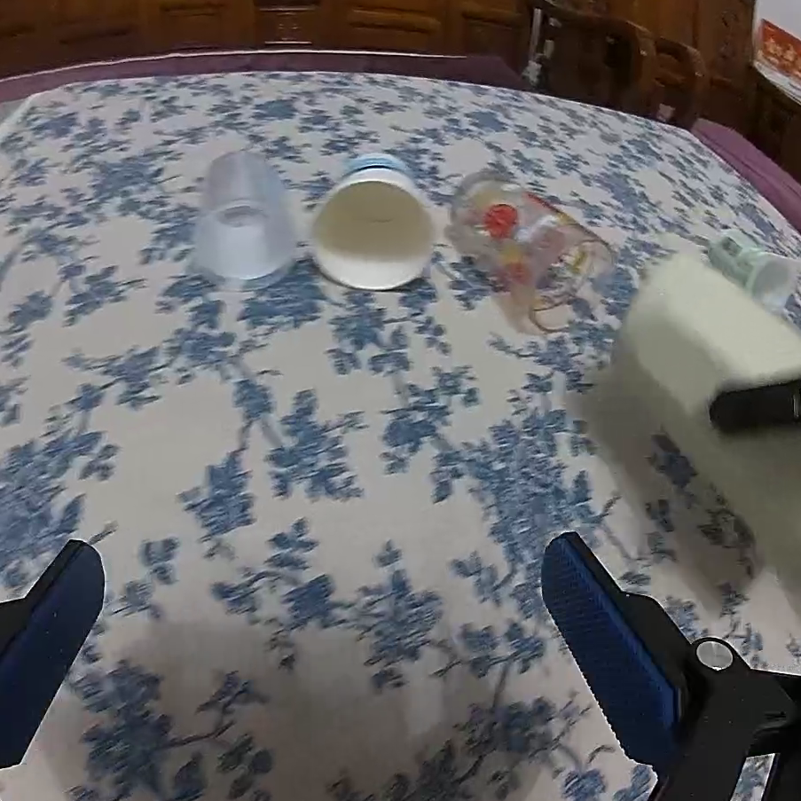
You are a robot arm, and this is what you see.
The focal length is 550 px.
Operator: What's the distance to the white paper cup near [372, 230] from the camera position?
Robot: The depth is 29.9 cm.
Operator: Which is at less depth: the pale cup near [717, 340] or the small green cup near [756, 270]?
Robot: The pale cup, by the look of it.
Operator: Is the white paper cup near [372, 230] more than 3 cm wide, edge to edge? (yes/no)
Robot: yes
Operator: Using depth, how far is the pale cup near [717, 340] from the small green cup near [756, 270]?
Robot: Looks like 24.0 cm.
